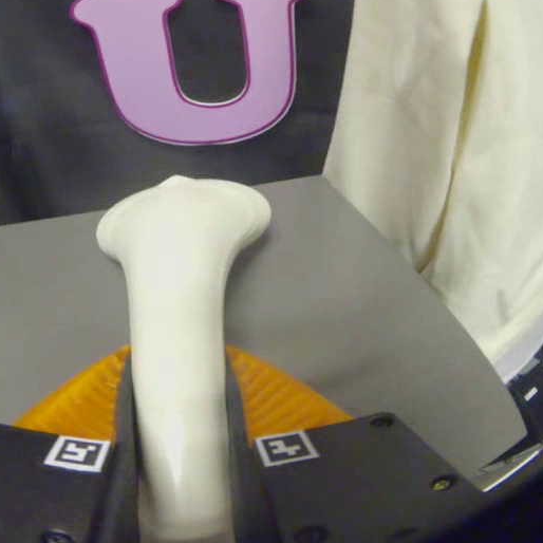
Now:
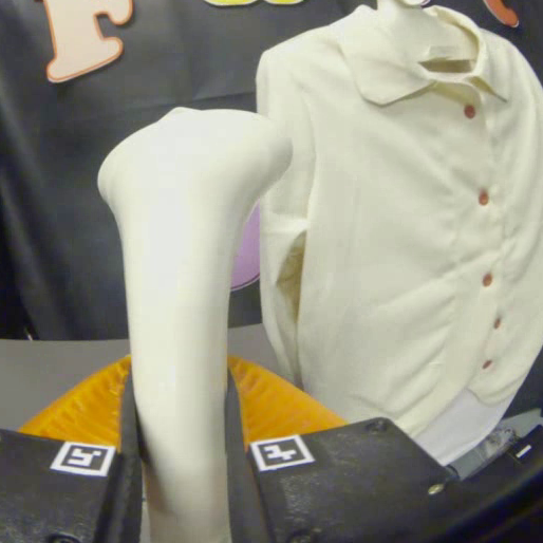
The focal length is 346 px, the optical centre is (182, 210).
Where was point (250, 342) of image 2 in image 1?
[320, 206]
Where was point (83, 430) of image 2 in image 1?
on the gripper
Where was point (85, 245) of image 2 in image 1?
[35, 93]
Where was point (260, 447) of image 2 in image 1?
on the gripper
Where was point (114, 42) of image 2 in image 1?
out of view
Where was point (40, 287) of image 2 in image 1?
out of view
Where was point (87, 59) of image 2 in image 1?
out of view
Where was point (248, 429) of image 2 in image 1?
on the gripper
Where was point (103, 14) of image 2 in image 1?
out of view
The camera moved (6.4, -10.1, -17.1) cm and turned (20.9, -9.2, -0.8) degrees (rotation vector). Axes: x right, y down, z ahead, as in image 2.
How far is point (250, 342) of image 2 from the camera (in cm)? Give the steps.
Match in image 1: (320, 206)
Lens distortion: too large to triangulate
Depth ≈ 39.6 cm
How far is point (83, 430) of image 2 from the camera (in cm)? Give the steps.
Match in image 1: it moves with the camera, so can't triangulate
Depth ≈ 7.8 cm
